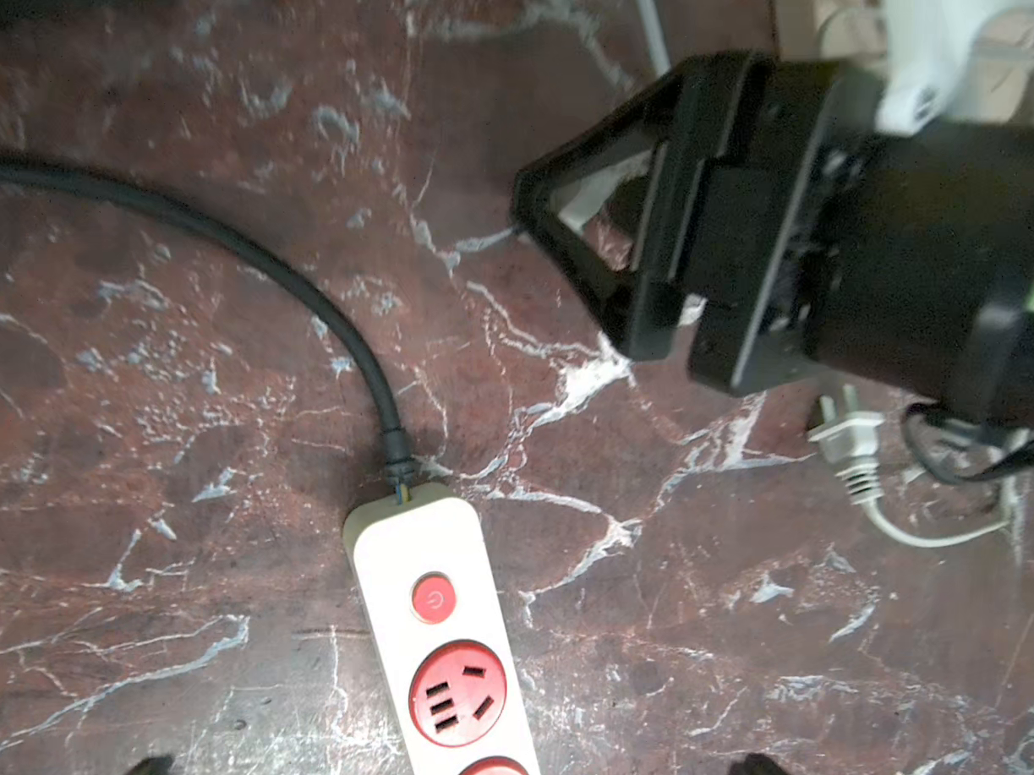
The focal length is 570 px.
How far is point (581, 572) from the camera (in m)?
0.235
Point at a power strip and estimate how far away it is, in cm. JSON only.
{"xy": [416, 549], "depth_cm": 19.1}
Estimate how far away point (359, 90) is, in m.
0.192
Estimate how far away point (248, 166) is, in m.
0.186
